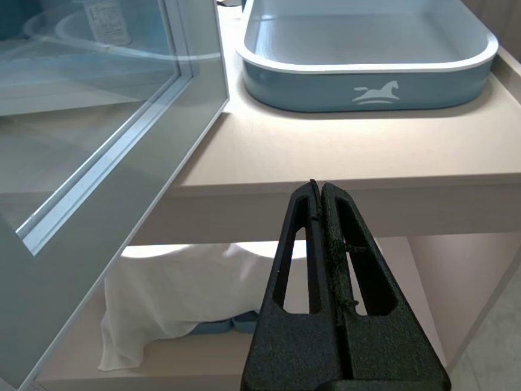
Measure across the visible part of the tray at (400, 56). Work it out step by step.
Real size ~ 30.8 cm
Endpoints: (241, 56), (494, 56)
Size in pixels = 494 - 241 = 253 px
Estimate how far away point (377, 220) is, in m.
0.446
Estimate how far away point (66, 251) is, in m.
0.255
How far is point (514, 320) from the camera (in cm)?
126.0
